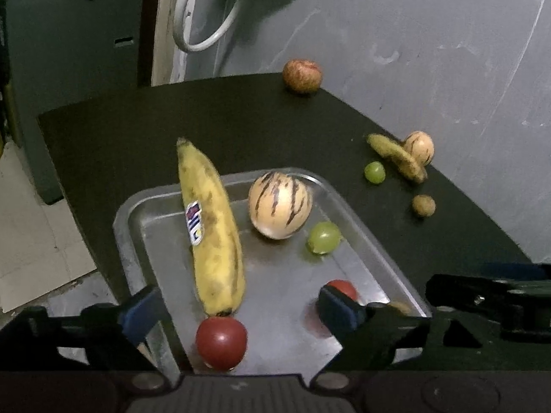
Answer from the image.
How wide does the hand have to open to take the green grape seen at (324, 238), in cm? 3.2 centimetres.
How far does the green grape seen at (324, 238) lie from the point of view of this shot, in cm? 25.0 centimetres.
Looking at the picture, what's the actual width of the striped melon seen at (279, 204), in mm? 49 millimetres.
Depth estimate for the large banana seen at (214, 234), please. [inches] 8.4 inches.
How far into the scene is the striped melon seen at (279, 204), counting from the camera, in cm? 22.7 centimetres.
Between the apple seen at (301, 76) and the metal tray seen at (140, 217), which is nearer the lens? The metal tray.
